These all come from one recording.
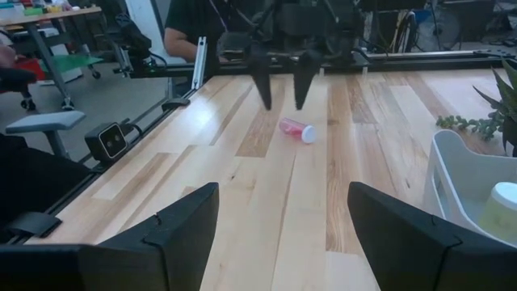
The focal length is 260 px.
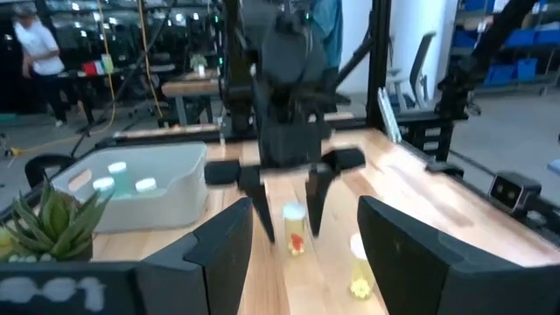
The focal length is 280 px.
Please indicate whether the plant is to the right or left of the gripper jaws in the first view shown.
right

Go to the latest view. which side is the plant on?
left

